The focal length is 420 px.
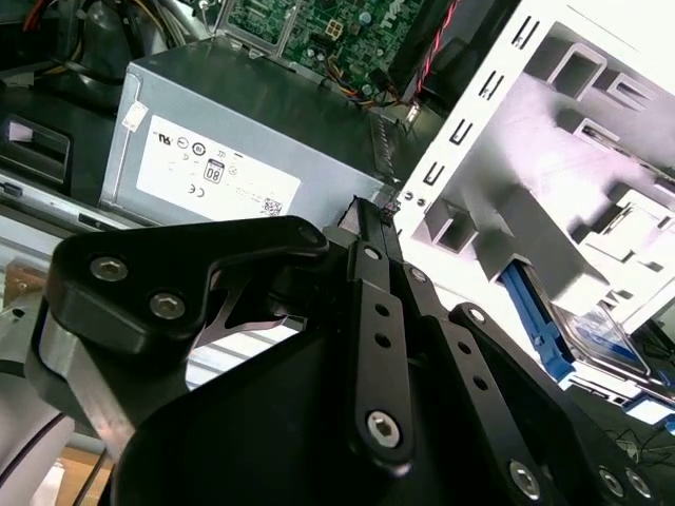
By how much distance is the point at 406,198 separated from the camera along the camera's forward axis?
0.200 meters

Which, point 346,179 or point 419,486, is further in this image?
point 346,179

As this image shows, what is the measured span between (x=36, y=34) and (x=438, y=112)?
11.24 inches

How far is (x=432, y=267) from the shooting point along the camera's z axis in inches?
16.79

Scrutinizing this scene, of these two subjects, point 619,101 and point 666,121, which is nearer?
point 619,101

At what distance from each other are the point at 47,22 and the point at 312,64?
0.189 meters

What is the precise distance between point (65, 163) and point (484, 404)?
0.228 m

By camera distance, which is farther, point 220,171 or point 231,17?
point 231,17

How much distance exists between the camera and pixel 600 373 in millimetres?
282

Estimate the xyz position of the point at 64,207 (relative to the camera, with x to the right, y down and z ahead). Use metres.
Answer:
(-0.142, -0.023, 0.216)

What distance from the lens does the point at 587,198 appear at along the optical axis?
0.373 metres

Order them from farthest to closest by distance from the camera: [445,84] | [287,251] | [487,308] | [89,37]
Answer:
[487,308] → [89,37] → [445,84] → [287,251]

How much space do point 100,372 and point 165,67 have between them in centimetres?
17.6

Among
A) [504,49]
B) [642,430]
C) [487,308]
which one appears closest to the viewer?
[504,49]

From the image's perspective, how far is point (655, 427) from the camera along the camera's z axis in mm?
1773

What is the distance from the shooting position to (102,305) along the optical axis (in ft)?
0.220

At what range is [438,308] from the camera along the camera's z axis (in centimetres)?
11.4

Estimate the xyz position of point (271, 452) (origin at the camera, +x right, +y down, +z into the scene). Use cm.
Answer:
(-0.9, 2.9, 6.1)

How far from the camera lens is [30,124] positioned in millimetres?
206

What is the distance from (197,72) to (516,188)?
11.14 inches

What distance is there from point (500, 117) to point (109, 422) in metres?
0.351

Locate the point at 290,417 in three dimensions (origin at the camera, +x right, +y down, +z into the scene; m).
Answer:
(-0.007, 0.027, 0.067)

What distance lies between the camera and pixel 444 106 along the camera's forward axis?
191 millimetres
